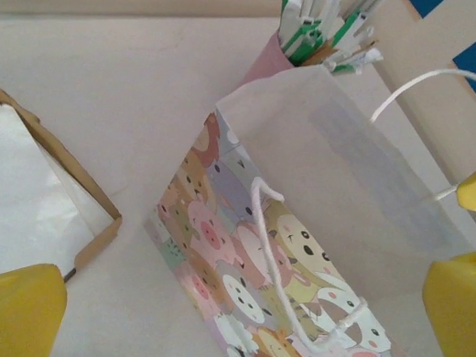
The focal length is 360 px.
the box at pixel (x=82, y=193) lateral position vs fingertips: left: 17.8 cm
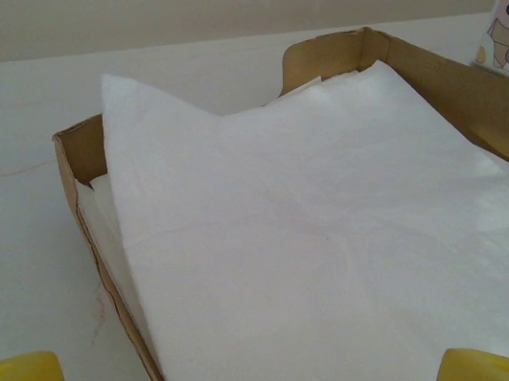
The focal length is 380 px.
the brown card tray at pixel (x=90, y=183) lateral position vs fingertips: left: 8.3 cm
